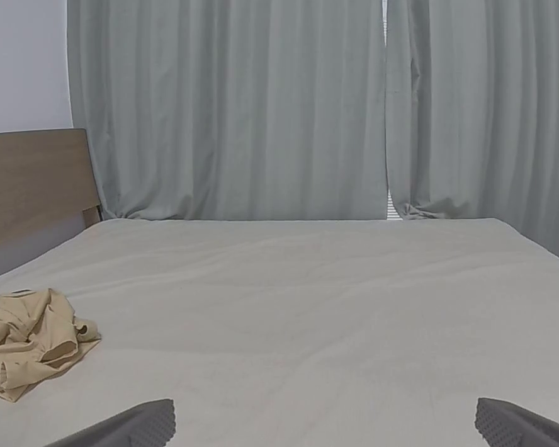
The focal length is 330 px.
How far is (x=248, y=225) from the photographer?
138.9 cm

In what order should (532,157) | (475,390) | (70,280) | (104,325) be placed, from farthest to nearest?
1. (532,157)
2. (70,280)
3. (104,325)
4. (475,390)

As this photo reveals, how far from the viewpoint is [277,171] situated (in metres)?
1.458

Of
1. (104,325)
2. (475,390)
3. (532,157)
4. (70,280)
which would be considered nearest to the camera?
(475,390)

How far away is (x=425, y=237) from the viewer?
1127mm

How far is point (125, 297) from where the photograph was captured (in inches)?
31.37

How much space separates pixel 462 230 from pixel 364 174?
0.481 meters

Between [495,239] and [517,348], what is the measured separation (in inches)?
27.99

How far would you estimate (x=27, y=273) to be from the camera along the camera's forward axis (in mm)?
955

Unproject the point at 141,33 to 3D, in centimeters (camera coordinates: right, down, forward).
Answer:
(-66.1, -87.9, 137.1)

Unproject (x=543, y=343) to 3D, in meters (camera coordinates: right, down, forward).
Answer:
(0.494, 0.225, 0.471)

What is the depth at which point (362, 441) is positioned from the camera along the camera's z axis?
0.353 metres

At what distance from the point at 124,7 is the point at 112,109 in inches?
19.15

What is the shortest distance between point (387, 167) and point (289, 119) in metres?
0.474

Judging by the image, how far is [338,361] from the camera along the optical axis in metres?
0.516

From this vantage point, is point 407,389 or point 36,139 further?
point 36,139

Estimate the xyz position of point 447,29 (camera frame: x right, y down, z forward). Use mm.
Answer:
(660, -808, 1115)

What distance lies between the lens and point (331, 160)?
4.624 feet

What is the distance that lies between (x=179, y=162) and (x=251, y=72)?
0.519 meters

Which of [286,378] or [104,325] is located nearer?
[286,378]

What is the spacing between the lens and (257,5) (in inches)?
49.85

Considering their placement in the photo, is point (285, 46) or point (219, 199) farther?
point (219, 199)

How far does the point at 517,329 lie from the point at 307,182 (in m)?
1.071
